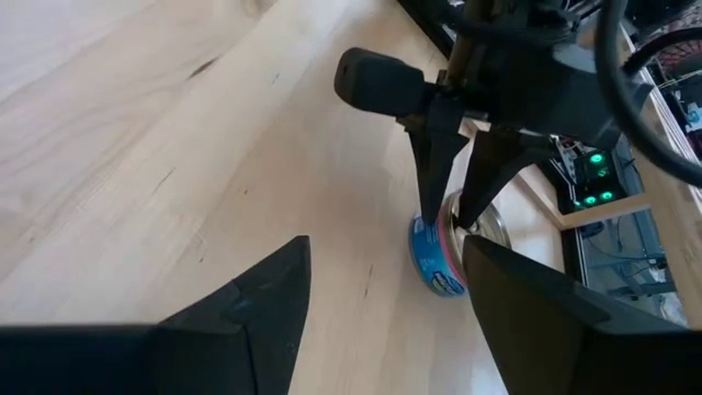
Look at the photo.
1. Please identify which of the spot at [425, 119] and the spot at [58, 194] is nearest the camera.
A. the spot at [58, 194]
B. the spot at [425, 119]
A
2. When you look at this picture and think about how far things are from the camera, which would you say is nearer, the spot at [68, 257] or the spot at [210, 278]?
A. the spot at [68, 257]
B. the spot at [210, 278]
A
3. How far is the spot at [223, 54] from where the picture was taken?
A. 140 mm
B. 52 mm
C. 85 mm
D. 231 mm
D
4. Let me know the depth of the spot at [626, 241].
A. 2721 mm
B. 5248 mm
A
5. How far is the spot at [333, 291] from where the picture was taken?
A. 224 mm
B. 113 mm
A
